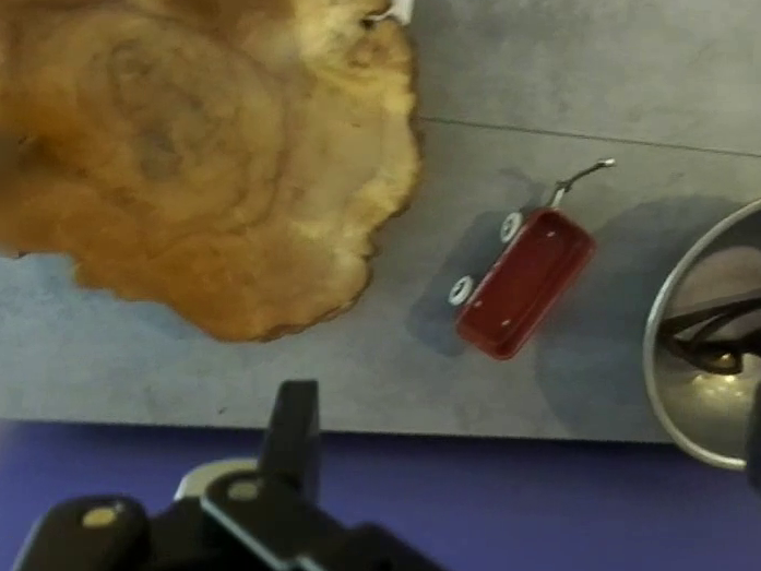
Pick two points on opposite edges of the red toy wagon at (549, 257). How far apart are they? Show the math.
True size ≈ 6.2 cm
Edge pixels: (502, 222), (576, 278)
Apparent size = √((576 − 502)² + (278 − 222)²) = 93 px
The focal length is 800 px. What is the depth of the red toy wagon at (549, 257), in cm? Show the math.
Distance from the camera = focal length × true size / apparent size = 800 × 6.2 / 93 = 53.3 cm
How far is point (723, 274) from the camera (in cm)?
57.2
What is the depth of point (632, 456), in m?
0.624
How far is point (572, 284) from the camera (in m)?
0.566
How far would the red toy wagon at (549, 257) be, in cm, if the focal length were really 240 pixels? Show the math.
Distance from the camera = focal length × true size / apparent size = 240 × 6.2 / 93 = 16.0 cm
